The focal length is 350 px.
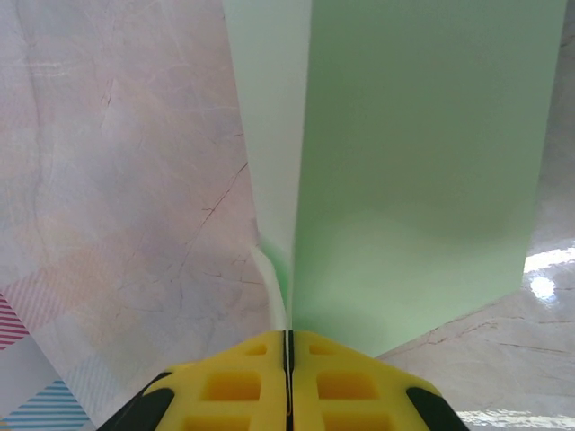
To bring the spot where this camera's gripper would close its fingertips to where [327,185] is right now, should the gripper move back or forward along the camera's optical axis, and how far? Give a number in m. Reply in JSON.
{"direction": "forward", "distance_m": 0.037}

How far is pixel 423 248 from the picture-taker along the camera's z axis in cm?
11.7

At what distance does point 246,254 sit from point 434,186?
9.4 centimetres

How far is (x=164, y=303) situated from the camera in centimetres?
23.9

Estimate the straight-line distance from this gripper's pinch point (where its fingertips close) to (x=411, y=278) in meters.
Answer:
0.06

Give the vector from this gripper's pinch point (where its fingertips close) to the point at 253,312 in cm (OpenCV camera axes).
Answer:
(-1.7, 1.6, 9.4)

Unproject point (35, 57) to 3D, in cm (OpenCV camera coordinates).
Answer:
(-14.4, -9.3, 20.3)

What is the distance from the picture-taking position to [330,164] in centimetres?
12.6

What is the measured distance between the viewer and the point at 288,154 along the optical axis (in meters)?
0.14

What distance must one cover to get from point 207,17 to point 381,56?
67mm

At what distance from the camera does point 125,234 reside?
23.0 cm

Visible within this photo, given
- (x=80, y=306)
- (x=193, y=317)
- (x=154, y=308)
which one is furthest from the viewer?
(x=80, y=306)

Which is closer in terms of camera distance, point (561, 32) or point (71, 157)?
point (561, 32)

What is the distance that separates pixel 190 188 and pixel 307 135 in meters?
0.07

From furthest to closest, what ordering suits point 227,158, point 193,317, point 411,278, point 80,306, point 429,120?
point 80,306, point 193,317, point 227,158, point 411,278, point 429,120

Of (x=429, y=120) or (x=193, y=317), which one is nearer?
(x=429, y=120)

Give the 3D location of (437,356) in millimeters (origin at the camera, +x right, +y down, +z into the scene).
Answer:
(59, 53, 133)

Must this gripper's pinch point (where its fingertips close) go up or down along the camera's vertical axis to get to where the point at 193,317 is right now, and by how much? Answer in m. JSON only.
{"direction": "down", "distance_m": 0.029}

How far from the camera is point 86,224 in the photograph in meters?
0.26

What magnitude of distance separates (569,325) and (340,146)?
8.7 cm

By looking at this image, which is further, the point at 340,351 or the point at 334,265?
the point at 334,265

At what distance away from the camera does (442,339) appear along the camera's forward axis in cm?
12.9

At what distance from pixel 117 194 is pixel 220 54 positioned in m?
0.12

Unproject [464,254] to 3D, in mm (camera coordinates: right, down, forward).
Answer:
(58, 12, 111)

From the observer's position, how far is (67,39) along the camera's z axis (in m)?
0.18

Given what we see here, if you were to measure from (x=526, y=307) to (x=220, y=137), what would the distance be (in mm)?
125

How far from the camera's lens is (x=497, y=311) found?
11.3 cm
